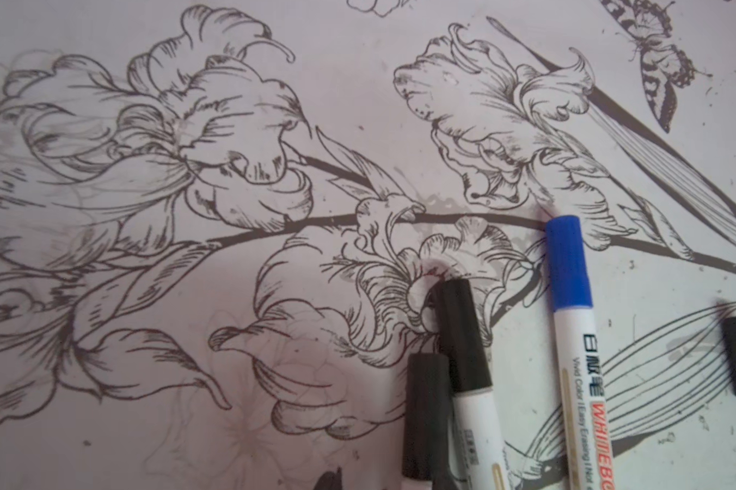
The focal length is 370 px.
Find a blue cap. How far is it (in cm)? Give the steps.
Pixel: (569, 264)
Edges: (562, 216), (572, 309)
Apparent size = √((572 − 562)² + (309 − 216)²) = 94 px
Actual size ≈ 3.4 cm
Distance = focal length × actual size ÷ apparent size = 370 × 3.4 ÷ 94 = 13.4 cm
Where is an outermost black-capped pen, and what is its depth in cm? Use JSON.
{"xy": [418, 419], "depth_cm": 11.0}
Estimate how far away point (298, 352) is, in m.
0.114
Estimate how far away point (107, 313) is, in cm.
10.2
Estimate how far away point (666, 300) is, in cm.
16.5
